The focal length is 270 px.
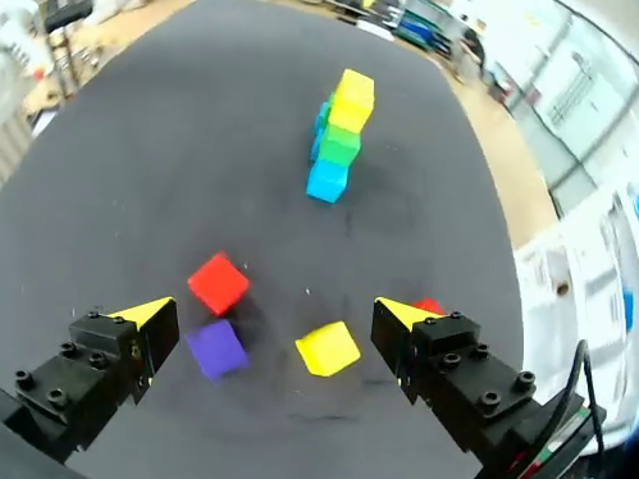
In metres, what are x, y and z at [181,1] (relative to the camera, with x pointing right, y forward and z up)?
(-1.477, 1.844, 2.652)

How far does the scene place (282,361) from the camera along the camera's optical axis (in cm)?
19.0

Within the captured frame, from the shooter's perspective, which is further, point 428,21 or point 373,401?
point 428,21

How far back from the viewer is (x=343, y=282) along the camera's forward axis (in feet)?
0.77

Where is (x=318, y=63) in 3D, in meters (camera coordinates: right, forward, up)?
(0.006, 0.386, 0.293)

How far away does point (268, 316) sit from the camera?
20.1 cm

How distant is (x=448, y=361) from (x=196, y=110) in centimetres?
31.9

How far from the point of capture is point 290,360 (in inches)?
7.57

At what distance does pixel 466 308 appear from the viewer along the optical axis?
26.9 centimetres

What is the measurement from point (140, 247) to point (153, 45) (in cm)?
36.0

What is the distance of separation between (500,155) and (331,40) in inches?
99.39

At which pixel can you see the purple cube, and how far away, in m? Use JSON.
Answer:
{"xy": [215, 347], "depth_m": 0.151}

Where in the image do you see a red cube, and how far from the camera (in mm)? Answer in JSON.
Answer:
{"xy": [218, 284], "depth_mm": 169}

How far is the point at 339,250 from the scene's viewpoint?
246 mm

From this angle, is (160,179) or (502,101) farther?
(502,101)

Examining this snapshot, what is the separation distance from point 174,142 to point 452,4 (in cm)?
478.2

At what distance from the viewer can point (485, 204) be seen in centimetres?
36.7

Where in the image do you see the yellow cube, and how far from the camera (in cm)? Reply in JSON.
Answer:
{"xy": [328, 347], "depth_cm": 17.6}

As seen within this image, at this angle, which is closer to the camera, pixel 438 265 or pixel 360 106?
pixel 360 106

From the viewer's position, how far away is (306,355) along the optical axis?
18.9cm
